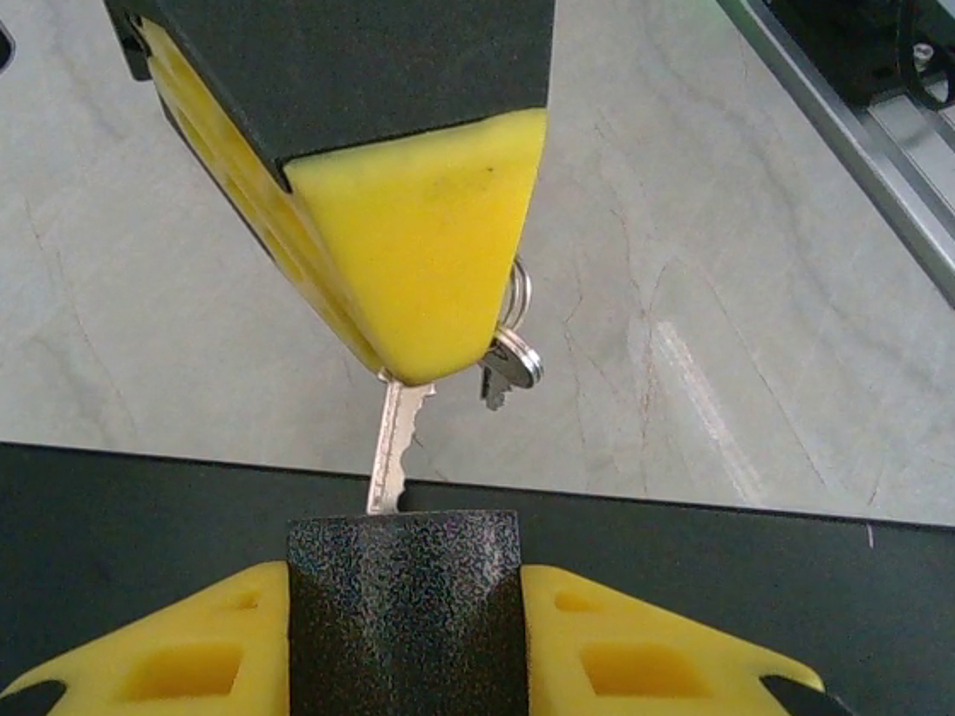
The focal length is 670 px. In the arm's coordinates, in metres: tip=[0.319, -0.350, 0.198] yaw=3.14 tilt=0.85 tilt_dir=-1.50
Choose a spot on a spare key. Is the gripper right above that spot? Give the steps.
Spare key: at (503, 363)
Where the gripper would land: (412, 608)
Offset right in the picture ~ 0.016 m
Offset up in the picture ~ 0.038 m
Picture right, in the arm's axes = (cos(yaw), sin(yaw)) = (cos(3.14), sin(3.14)) = (-1.000, 0.002)
Picture up, in the arm's axes = (-sin(yaw), cos(yaw)) = (-0.002, -1.000)
Move = offset right * picture right + offset up * picture up = 0.016 * (-1.000, 0.002) + 0.038 * (-0.002, -1.000) = (-0.016, -0.038) m
Goal = tip + move = (0.319, -0.350) + (-0.016, -0.038) = (0.303, -0.388) m
Length of the move = sqrt((-0.016)**2 + (-0.038)**2) = 0.041 m
Lined up (within 0.02 m)? 0.041 >= 0.02, so no
